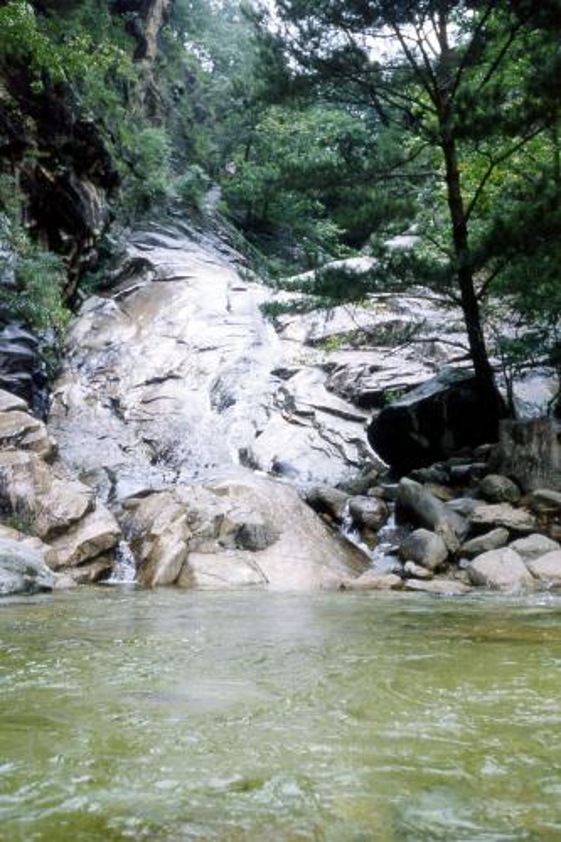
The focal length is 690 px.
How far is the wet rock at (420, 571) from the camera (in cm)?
792.2
